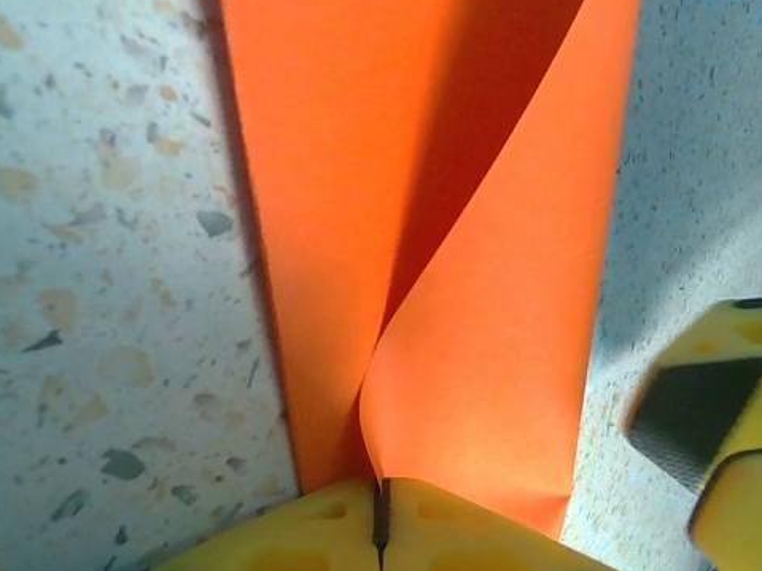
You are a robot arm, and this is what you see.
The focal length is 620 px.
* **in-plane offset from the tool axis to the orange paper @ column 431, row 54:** Right: 0.01 meters, up: 0.06 meters.
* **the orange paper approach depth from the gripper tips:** 0.02 meters.
